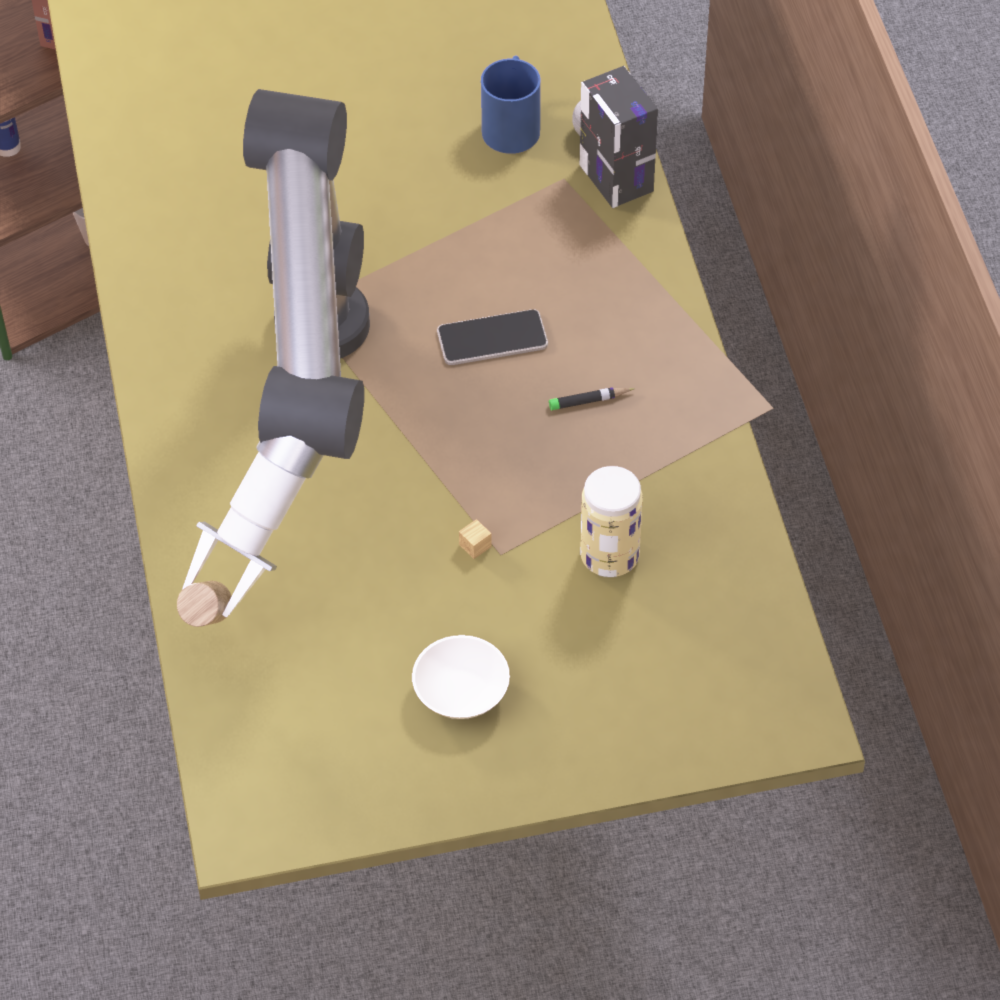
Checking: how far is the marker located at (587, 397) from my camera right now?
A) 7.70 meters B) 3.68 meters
B
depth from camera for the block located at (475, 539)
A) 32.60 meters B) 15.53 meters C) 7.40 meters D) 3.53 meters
D
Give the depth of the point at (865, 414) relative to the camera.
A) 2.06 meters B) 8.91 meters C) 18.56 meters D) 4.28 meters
D
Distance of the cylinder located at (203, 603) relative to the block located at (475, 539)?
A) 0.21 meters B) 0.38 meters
B
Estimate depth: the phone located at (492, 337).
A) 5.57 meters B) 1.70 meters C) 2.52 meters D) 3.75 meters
D
